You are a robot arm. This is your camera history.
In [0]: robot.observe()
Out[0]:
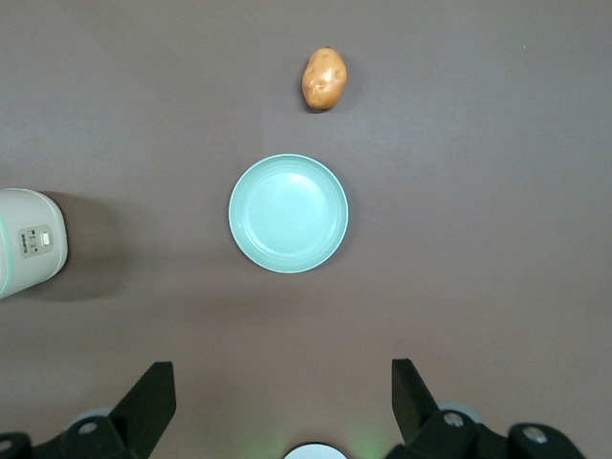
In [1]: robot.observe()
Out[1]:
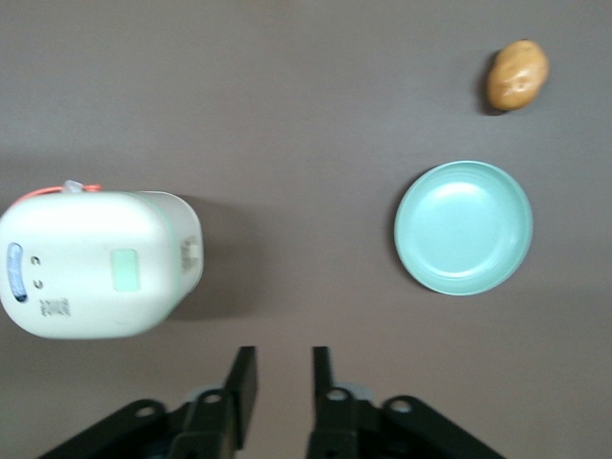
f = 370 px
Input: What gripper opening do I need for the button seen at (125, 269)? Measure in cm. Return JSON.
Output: {"value_cm": 2.7}
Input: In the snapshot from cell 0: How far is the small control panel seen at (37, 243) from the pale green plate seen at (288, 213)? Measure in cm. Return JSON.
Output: {"value_cm": 38.3}
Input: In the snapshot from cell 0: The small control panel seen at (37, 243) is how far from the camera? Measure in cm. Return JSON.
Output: {"value_cm": 54.9}
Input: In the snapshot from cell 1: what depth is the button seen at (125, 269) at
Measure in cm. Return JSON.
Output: {"value_cm": 38.2}
